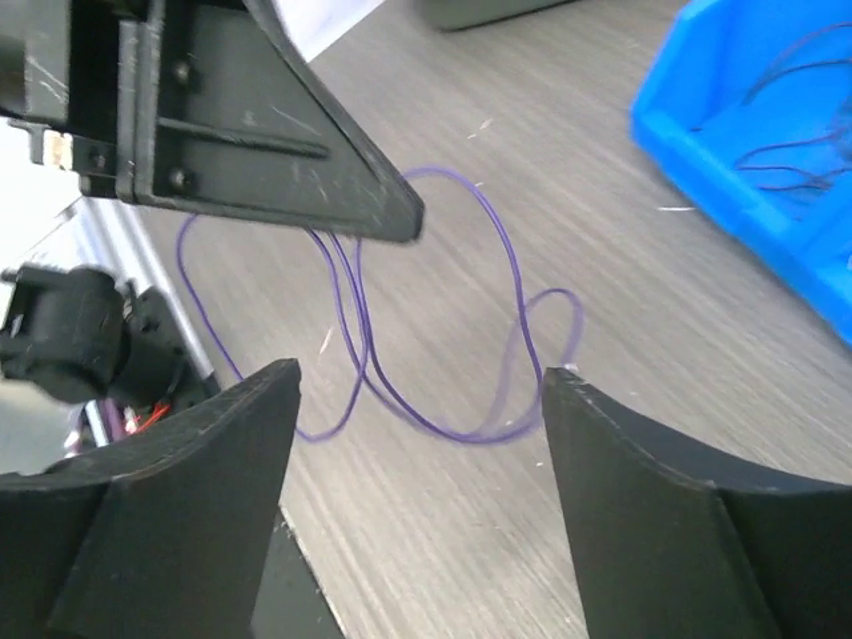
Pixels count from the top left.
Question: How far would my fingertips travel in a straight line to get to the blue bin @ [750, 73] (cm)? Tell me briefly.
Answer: About 38.3 cm from the blue bin @ [750, 73].

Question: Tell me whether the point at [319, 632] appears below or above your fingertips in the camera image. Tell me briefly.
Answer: In the camera image, the point at [319, 632] is below the fingertips.

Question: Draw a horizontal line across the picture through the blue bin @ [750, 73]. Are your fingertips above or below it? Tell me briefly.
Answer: The fingertips appear below the blue bin @ [750, 73] in the picture.

